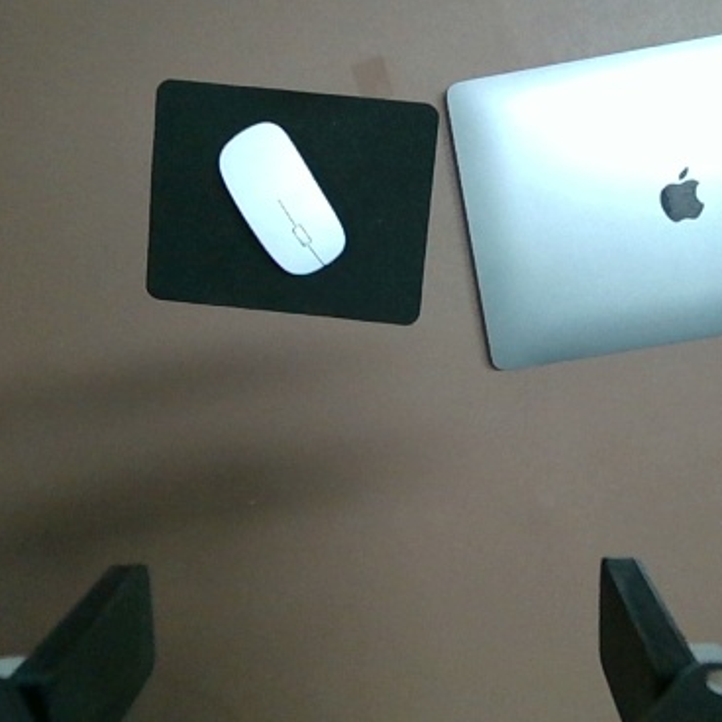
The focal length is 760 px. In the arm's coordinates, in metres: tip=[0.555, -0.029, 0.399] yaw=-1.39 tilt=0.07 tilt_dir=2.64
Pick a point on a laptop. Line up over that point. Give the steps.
Laptop: pixel (677, 193)
Going straight down, the gripper lands at: (439, 296)
Offset right in the image: about 0.171 m
Offset up in the image: about 0.074 m
Image right, in the arm's axes = (cos(yaw), sin(yaw)) = (cos(-1.39), sin(-1.39)) = (0.180, -0.984)
Image up, in the arm's axes = (-sin(yaw), cos(yaw)) = (0.984, 0.180)
Move = offset right * image right + offset up * image up = 0.171 * (0.180, -0.984) + 0.074 * (0.984, 0.180) = (0.104, -0.155) m
Goal = tip + move = (0.555, -0.029) + (0.104, -0.155) = (0.659, -0.184) m
Length of the move = sqrt(0.104^2 + (-0.155)^2) = 0.187 m
Lined up already (within 0.02 m)? 0.187 >= 0.02, so no
